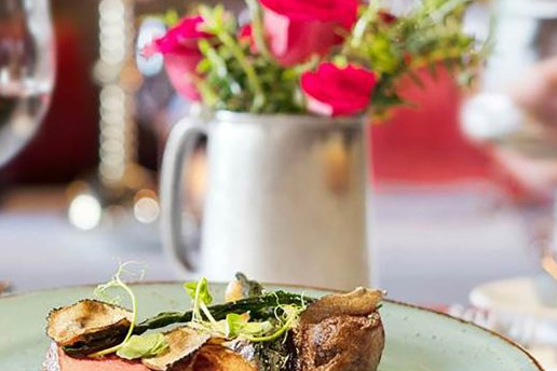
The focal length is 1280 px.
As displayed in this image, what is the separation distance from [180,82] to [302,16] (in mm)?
127

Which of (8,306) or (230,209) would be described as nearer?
(8,306)

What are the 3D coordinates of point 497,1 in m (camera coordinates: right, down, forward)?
(0.18, -0.15, 1.04)

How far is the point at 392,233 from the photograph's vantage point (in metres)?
2.03

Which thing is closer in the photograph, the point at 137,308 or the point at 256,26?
the point at 137,308

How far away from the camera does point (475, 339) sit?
0.68m

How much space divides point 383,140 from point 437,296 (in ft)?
3.22

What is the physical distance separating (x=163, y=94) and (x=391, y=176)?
0.63 meters

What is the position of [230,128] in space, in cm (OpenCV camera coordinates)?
(-3, -4, 87)

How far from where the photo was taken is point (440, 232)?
207 cm

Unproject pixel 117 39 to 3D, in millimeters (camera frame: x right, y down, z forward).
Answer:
(-283, -257, 2239)

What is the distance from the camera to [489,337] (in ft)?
2.24

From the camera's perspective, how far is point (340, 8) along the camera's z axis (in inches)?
32.2

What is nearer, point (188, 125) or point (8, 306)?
point (8, 306)

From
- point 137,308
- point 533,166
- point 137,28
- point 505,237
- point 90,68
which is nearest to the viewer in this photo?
point 137,308

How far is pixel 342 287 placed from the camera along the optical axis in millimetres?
862

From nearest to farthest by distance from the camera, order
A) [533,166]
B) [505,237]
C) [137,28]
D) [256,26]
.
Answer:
[256,26]
[533,166]
[505,237]
[137,28]

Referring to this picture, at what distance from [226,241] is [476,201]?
155cm

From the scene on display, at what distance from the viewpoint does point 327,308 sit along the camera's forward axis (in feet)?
1.99

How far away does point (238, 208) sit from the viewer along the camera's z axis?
0.86 m

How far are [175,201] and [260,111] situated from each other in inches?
4.3

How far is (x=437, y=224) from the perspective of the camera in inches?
84.1

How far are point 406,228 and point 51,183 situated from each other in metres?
2.21
